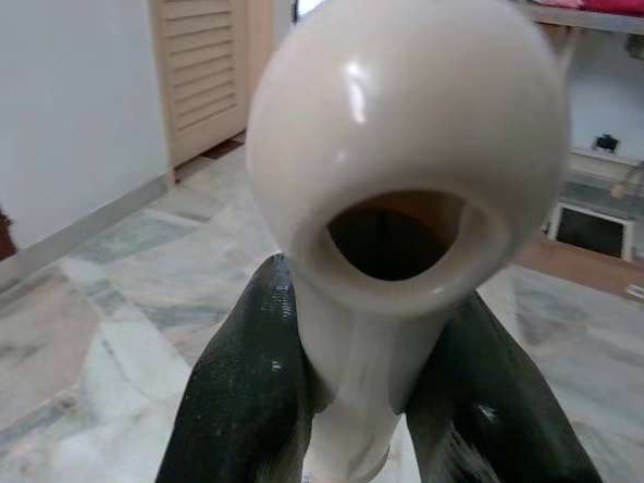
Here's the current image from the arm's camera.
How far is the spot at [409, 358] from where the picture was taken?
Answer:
Roughly 2.5 inches.
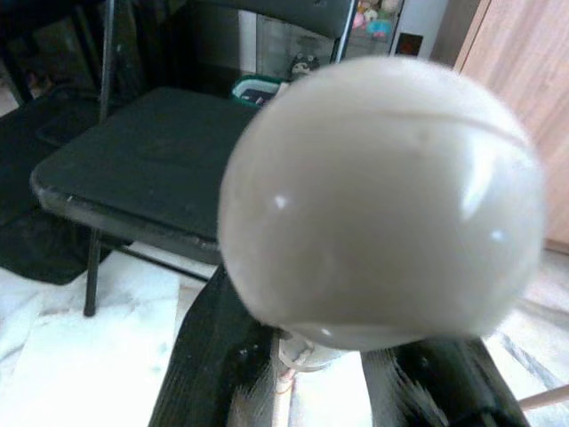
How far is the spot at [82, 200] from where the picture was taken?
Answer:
Roughly 20.2 inches.
